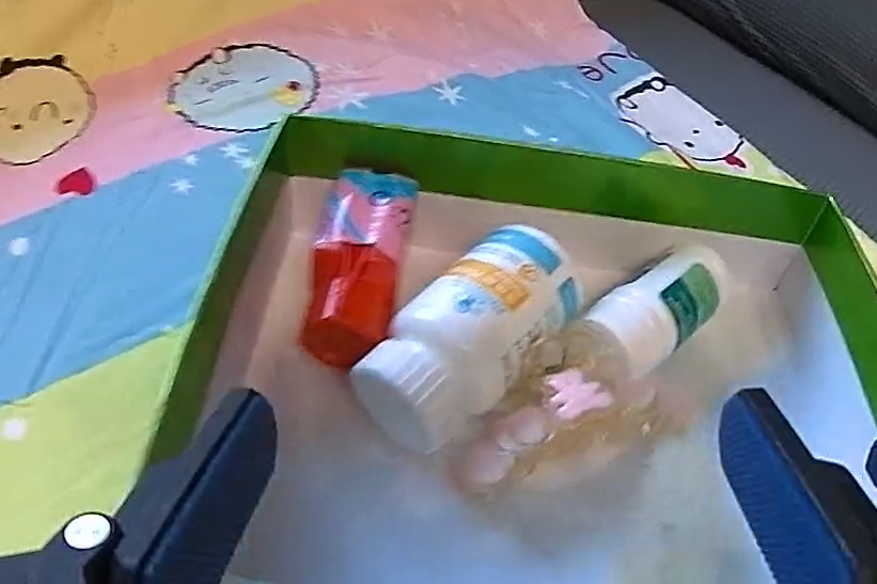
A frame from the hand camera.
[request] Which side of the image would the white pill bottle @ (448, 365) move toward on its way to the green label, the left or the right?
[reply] Right
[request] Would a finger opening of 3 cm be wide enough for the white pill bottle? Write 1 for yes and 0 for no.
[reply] 0
